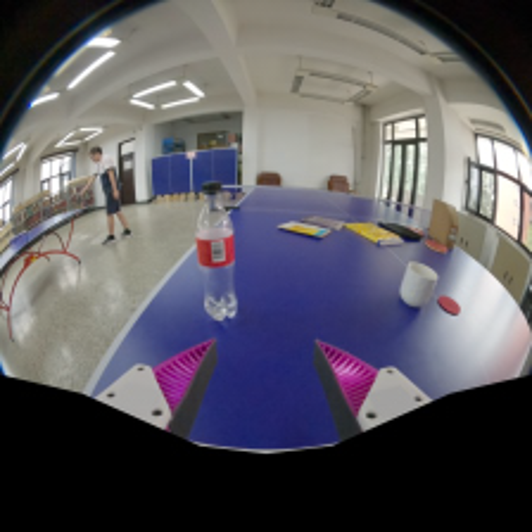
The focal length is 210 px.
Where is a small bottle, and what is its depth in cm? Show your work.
Pixel: (214, 238)
Edges: (197, 252), (233, 249)
Apparent span = sqrt((233 - 197)^2 + (252 - 249)^2) = 36 px
Actual span ≈ 5.6 cm
Distance from the camera = focal length * actual span / apparent span = 210 * 5.6 / 36 = 32.7 cm
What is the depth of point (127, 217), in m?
4.572
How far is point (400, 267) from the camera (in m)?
0.606
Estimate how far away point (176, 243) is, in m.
2.799
